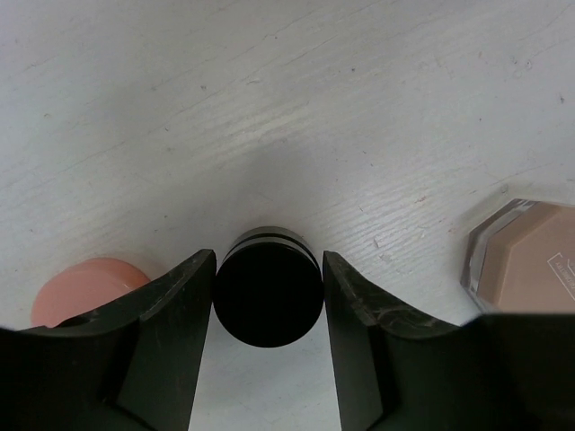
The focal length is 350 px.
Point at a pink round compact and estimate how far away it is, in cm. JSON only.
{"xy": [99, 280], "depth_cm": 15.6}
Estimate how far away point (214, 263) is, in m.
0.15
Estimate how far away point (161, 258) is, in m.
0.17
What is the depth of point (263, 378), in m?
0.18
